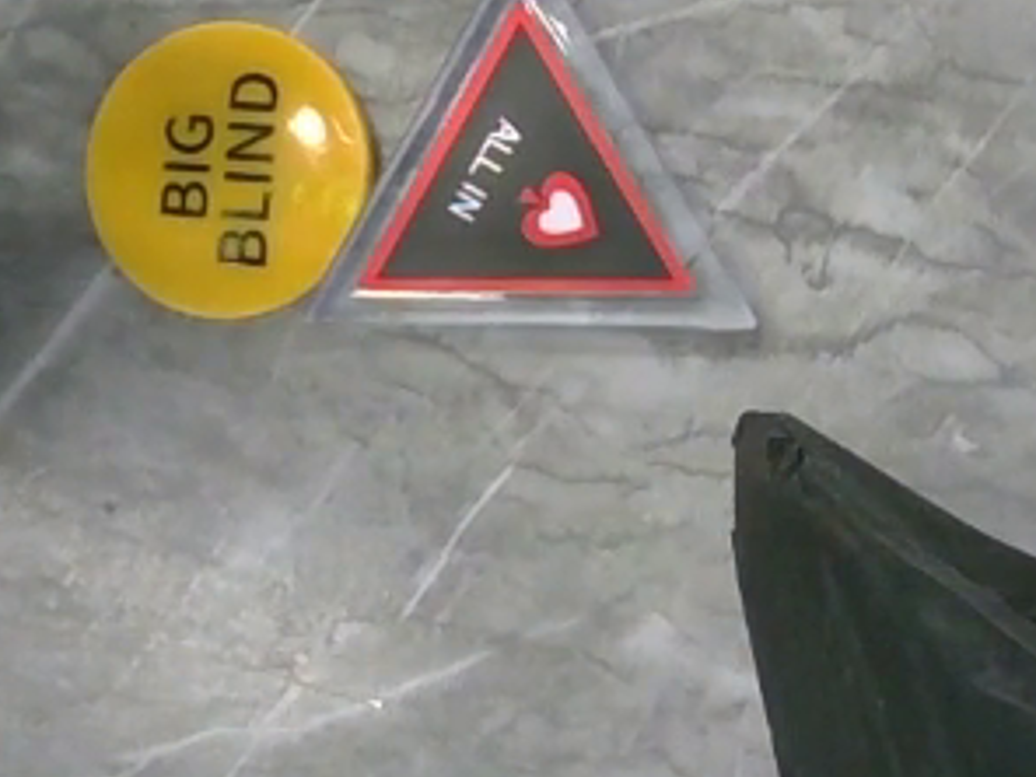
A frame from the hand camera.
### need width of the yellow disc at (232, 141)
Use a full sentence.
The yellow disc at (232, 141) is roughly 49 millimetres across.

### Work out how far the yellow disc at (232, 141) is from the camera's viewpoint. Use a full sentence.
The distance from the camera to the yellow disc at (232, 141) is 255 millimetres.

